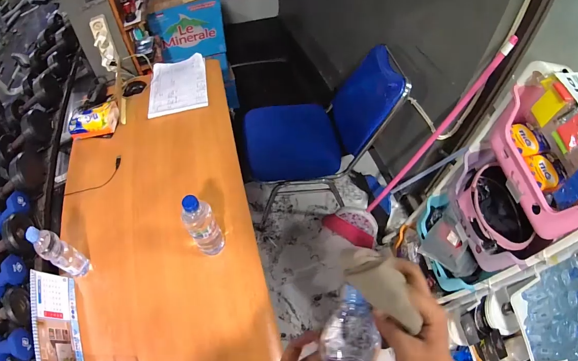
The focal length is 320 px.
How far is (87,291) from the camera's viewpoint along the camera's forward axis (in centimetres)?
70.3

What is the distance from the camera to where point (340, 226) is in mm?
1707

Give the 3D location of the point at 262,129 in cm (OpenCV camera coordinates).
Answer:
(-12.3, -23.5, 144.2)

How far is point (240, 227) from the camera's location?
2.652 feet

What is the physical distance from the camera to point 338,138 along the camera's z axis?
1398 millimetres

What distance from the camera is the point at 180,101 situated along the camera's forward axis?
1.090 meters

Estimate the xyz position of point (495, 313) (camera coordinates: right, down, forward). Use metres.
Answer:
(0.734, 0.446, 0.863)

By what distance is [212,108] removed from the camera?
106.5cm

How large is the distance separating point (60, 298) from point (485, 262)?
126.1cm

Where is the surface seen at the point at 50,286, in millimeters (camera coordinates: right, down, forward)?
(-649, 258, 633)

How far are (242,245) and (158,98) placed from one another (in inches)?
27.38

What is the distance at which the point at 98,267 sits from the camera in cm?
74.1

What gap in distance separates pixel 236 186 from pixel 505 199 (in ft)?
2.840

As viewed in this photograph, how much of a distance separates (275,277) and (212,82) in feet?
3.280

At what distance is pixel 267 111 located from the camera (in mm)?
1485

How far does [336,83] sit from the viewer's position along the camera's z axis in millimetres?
2259

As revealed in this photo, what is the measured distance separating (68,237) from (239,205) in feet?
1.842
